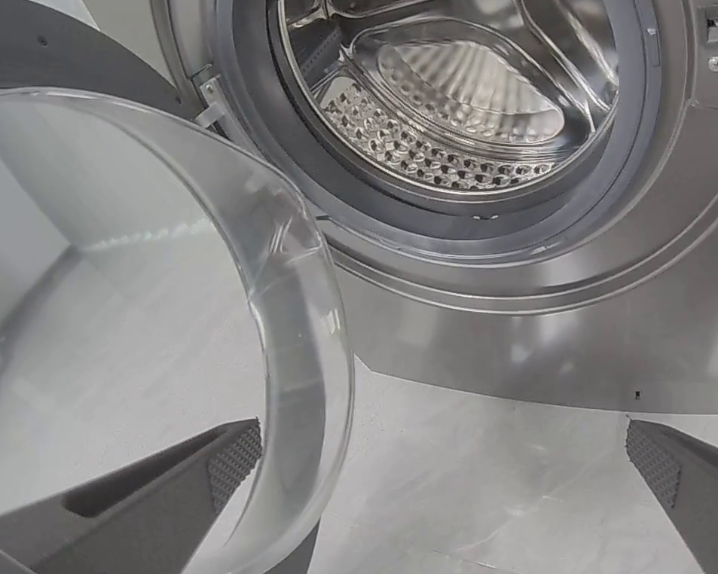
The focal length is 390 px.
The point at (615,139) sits 18.6 centimeters from the camera.
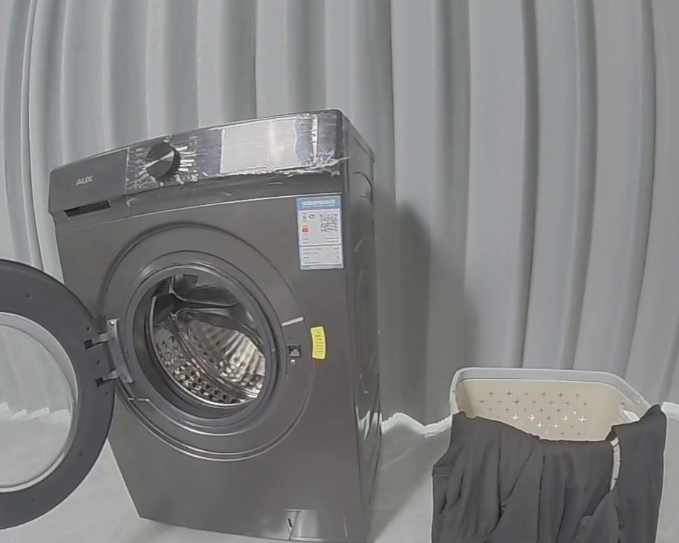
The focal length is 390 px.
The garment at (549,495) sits 49.4 centimeters from the camera.
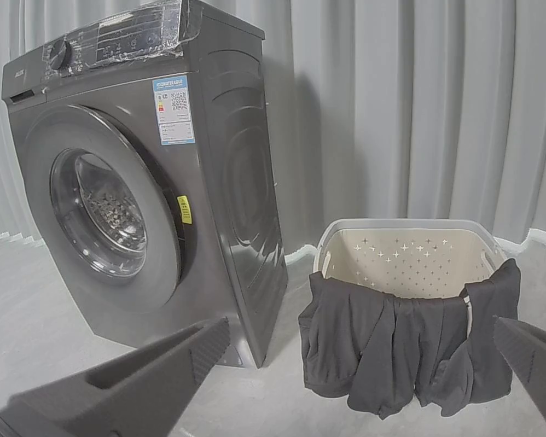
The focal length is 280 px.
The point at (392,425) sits 53.0 centimeters from the camera.
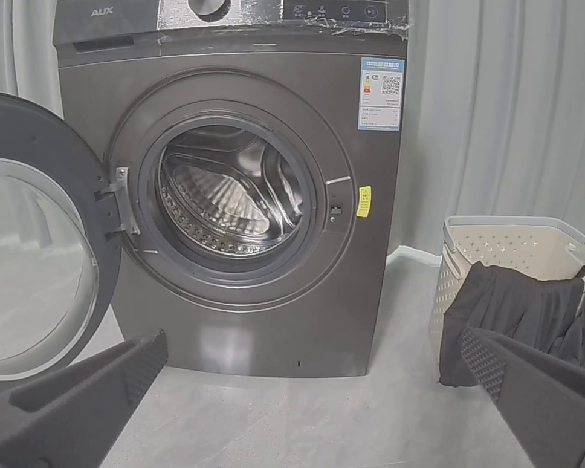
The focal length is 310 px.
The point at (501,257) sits 78.1 centimeters from the camera.
